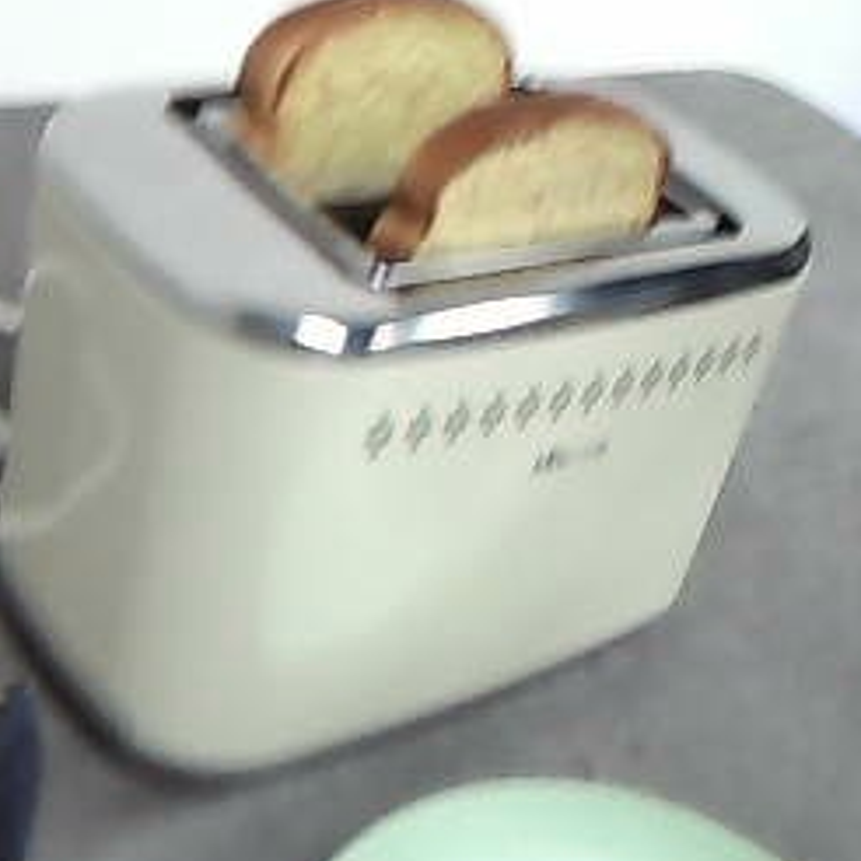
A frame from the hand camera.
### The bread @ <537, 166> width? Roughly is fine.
2 inches

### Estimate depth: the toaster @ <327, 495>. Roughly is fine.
18 inches

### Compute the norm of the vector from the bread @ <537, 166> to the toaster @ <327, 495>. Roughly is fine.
4 inches

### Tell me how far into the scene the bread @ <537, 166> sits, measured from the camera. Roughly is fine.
18 inches

